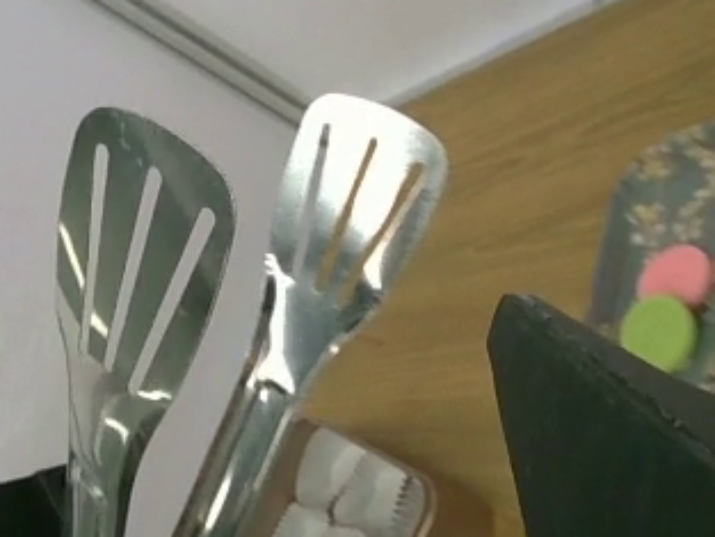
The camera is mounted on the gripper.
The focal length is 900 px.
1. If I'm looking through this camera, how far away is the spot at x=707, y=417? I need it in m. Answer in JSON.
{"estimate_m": 0.099}
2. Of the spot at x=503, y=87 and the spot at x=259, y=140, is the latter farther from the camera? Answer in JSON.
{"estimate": true}
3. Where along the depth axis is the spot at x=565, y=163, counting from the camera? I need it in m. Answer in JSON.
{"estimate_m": 0.721}
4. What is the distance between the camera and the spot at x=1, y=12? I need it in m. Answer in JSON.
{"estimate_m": 0.815}
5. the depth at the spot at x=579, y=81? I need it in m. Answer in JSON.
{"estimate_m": 0.760}
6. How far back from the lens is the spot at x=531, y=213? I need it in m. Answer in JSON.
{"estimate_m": 0.743}
